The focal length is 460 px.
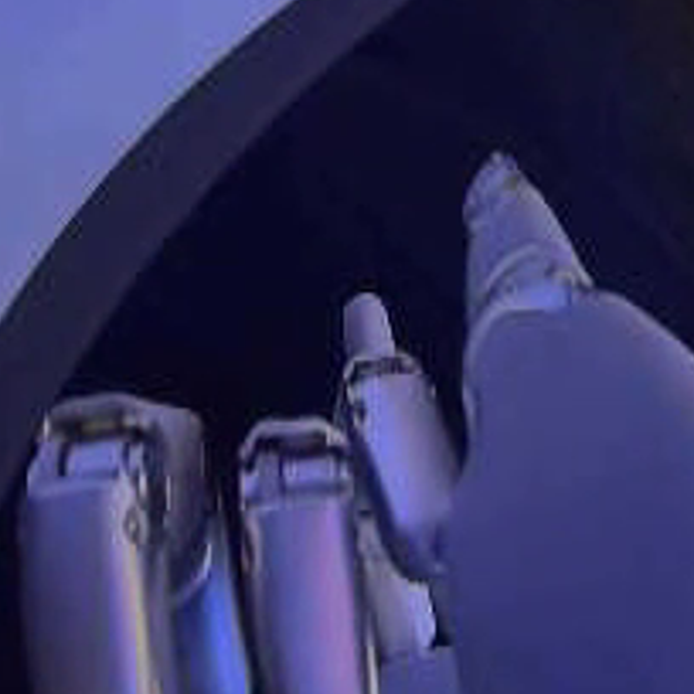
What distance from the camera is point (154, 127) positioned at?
236 mm

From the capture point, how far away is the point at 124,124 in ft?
0.677

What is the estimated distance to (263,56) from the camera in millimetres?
288

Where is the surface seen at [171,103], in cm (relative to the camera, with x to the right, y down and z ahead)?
(-9.7, -10.0, 23.1)

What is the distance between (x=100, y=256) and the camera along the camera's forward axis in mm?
253

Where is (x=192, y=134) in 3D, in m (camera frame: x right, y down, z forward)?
(-0.099, -0.102, 0.274)

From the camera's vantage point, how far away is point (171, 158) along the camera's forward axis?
0.880ft

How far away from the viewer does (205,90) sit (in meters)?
0.258

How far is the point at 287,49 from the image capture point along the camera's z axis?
1.021 feet

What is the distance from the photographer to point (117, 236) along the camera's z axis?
26.0cm

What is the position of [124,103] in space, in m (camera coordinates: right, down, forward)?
(-0.107, -0.087, 0.198)

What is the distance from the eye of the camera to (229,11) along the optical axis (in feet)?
0.731
